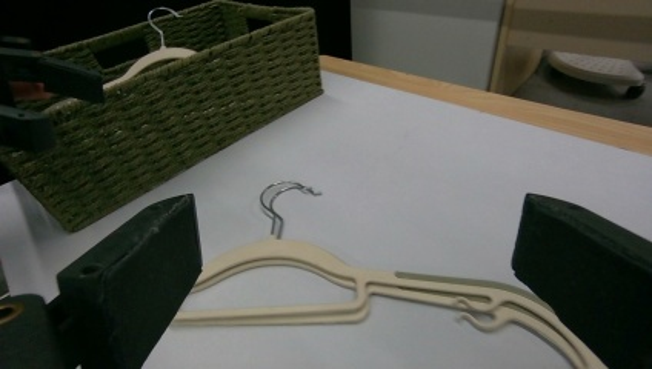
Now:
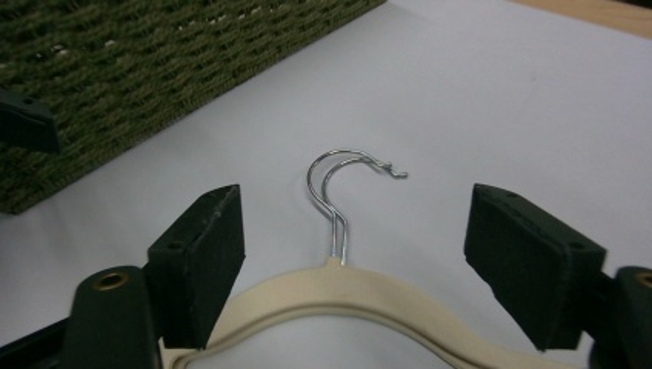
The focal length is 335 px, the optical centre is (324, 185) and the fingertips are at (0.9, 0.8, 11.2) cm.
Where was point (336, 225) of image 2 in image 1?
[275, 220]
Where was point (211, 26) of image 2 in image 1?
[204, 114]
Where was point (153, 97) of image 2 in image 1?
[166, 157]
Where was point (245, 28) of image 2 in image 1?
[225, 114]
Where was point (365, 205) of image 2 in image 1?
[295, 210]
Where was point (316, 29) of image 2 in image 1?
[273, 113]
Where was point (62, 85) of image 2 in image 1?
[115, 150]
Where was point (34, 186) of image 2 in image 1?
[88, 213]
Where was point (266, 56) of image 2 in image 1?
[240, 131]
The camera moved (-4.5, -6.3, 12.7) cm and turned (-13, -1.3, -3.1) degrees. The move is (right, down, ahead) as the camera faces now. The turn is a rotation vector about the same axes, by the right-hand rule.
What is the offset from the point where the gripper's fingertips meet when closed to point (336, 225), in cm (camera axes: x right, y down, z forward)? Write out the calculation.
Match in image 1: (275, 220)
Lens distortion: small
Corrected for the turn = (275, 220) rotated by (13, 1.3, 3.1) degrees = (283, 141)
Shift in y = 141 - 225 = -84 px
Pixels from centre = 141 - 185 = -44 px
Depth = (focal length · move down - pixels from centre · move ahead) / shift = (335 · (-6.3) - (-44) · 12.7) / (-84) = (-2110.5 - (-558.8)) / (-84) = -1551.7 / (-84) = 18.5 cm
Right of the camera = (x - centre x) · depth / focal length = (336 - 324) · 18.5 / 335 = 0.7 cm
Down from the camera = (y - centre y) · depth / focal length = (225 - 185) · 18.5 / 335 = 2.2 cm
From the fingertips = (right, down, depth) - fingertips = (0.7, 2.2, 18.5) - (0.9, 0.8, 11.2) = (-0.2, 1.4, 7.3) cm
Between the fingers? no
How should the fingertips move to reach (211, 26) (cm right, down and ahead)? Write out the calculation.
Match in image 1: (204, 114)
Lens distortion: small
Corrected for the turn = (204, 114) rotated by (13, 1.3, 3.1) degrees = (210, 23)
Shift in y = 23 - 26 = -3 px, too small to triangulate
Depth by eye ≈ 23.6 cm
Right of the camera ≈ -8.1 cm
Down from the camera ≈ -11.3 cm
From the fingertips = (right, down, depth) - fingertips = (-8.1, -11.3, 23.6) - (0.9, 0.8, 11.2) = (-9.0, -12.1, 12.4) cm
Between the fingers? no
